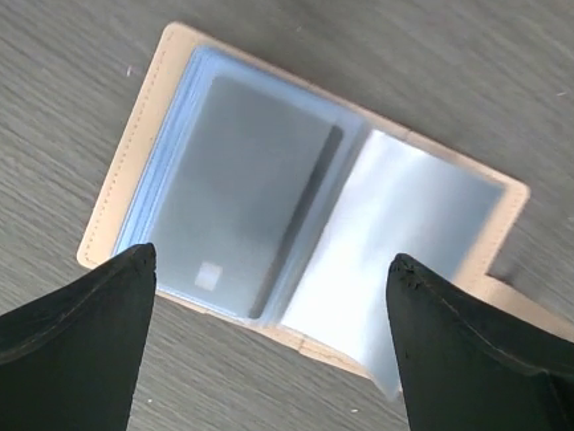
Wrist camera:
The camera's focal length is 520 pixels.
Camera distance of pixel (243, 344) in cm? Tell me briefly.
Depth: 22.8 cm.
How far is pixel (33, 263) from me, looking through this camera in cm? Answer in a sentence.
I'd say 21.5 cm.
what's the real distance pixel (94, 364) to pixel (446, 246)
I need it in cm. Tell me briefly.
Looks like 15.2 cm.
